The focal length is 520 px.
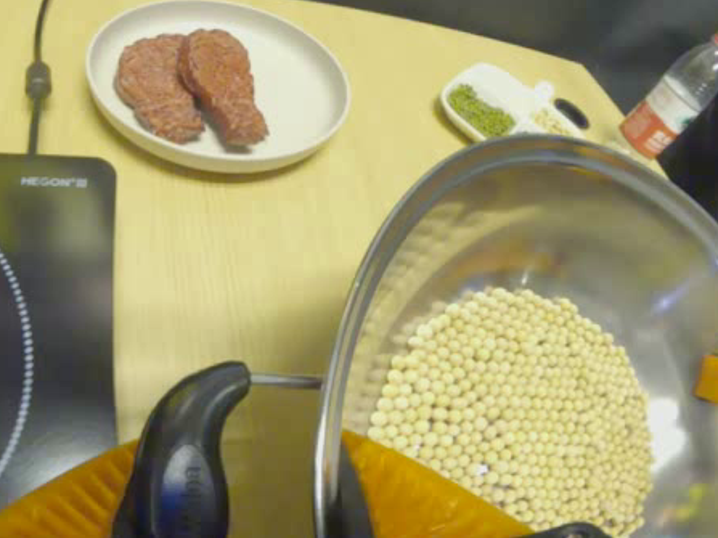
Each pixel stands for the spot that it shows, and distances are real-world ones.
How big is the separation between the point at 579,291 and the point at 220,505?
0.797 ft

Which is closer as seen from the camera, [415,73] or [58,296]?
[58,296]

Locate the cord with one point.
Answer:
(39, 68)

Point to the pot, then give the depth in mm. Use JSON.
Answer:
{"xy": [558, 365], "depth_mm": 259}

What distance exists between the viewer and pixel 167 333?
273 mm

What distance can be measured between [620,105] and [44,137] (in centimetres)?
108.2

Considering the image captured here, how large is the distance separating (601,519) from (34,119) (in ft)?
1.414

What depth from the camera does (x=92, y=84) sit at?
0.993 ft

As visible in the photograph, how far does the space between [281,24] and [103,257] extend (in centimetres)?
33.5

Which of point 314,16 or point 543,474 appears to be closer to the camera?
point 543,474

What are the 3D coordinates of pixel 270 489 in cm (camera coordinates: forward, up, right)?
(24.7, -13.4, -4.0)

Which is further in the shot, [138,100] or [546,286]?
[138,100]

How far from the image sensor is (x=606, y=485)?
0.229 metres

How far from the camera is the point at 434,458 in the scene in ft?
0.655

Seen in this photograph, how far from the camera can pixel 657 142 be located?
554mm

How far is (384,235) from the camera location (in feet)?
0.518

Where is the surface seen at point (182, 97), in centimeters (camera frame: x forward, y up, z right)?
(34.6, 14.5, -13.0)

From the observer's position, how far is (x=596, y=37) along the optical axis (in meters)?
0.782

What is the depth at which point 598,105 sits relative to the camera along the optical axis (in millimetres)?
696

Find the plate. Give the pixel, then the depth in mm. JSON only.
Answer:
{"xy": [217, 84], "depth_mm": 355}
